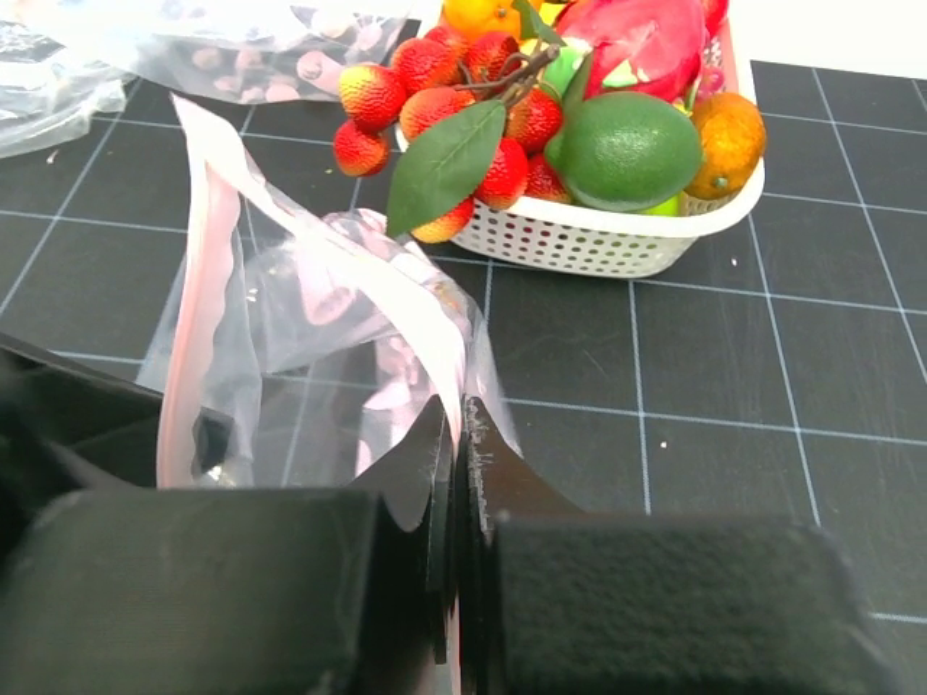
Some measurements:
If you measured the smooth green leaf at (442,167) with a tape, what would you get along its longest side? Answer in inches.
Around 3.1 inches.

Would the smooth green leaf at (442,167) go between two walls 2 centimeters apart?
Nope.

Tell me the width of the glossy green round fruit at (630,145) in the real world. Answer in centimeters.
Around 7.4 centimeters.

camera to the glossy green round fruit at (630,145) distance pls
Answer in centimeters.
Around 29.6 centimeters.

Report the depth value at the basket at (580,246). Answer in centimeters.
Around 36.7 centimeters.

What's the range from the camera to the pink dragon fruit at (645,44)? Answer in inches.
Around 12.9 inches.

